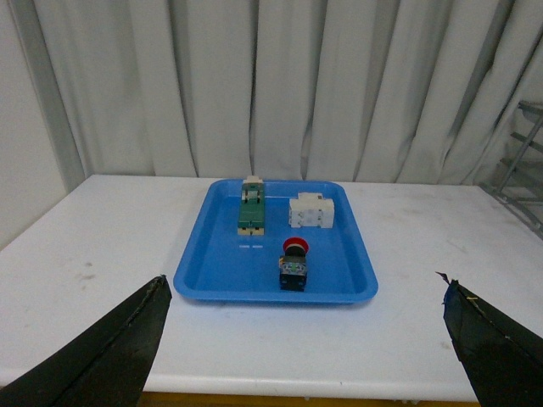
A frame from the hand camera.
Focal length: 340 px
How big is the gap between the gripper tips and the blue tray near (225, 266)? In metres, please. Return JSON.
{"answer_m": 0.412}
